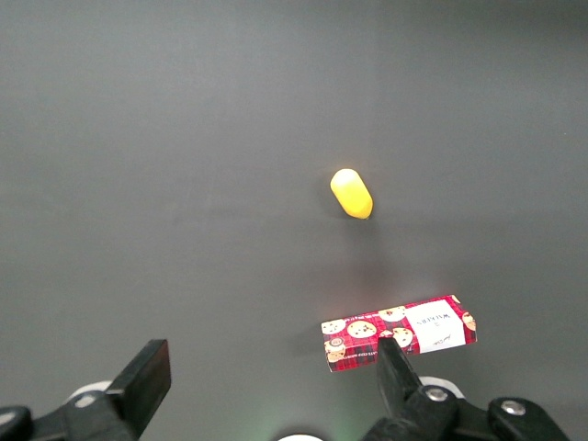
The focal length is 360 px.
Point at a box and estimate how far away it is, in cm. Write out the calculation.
Pixel: (432, 325)
Endpoints: (325, 347), (471, 316)
Apparent size = √((471 − 325)² + (347 − 316)²) = 149 px
Real size ≈ 25.1 cm
Distance = focal length × real size ÷ apparent size = 360 × 25.1 ÷ 149 = 60.6 cm
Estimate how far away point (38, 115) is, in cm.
55.6
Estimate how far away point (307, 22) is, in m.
0.522
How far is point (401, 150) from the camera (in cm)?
56.8
